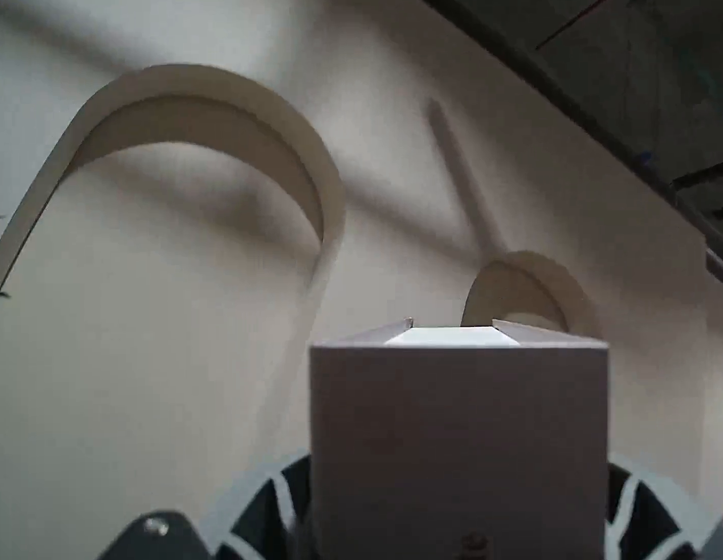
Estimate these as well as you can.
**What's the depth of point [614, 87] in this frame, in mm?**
3545 mm

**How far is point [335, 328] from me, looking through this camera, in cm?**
149.5 cm

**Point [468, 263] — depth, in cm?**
177.9 cm

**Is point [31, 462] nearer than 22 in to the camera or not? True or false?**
false

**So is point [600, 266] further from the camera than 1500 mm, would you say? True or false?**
true

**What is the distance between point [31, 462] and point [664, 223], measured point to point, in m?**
2.890 m

